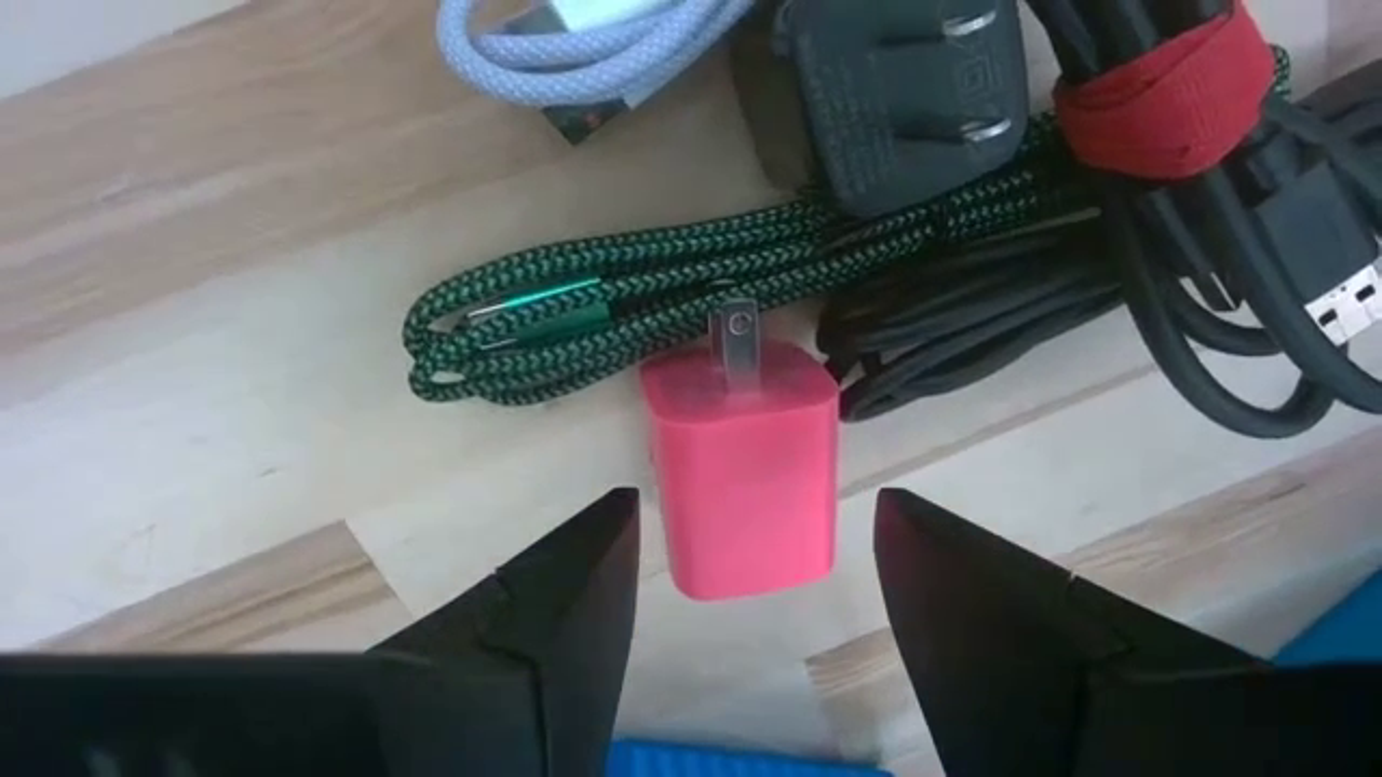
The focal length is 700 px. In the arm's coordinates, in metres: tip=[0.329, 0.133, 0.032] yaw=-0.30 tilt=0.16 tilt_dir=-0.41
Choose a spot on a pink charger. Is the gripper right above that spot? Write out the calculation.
Pink charger: at (741, 398)
Spot straight below the gripper: (743, 476)
Offset right in the image ≈ 0.000 m
Offset up in the image ≈ 0.013 m
Image right, in the arm's axes = (cos(yaw), sin(yaw)) = (cos(-0.30), sin(-0.30)) = (0.955, -0.296)
Image up, in the arm's axes = (-sin(yaw), cos(yaw)) = (0.296, 0.955)
Move = offset right × image right + offset up × image up = 0.000 × (0.955, -0.296) + 0.013 × (0.296, 0.955) = (0.004, 0.012) m
Goal = tip + move = (0.329, 0.133) + (0.004, 0.012) = (0.333, 0.145) m
Length of the move = √(0.004² + 0.012²) = 0.013 m
Lined up (within 0.02 m)? 0.013 < 0.02, so yes
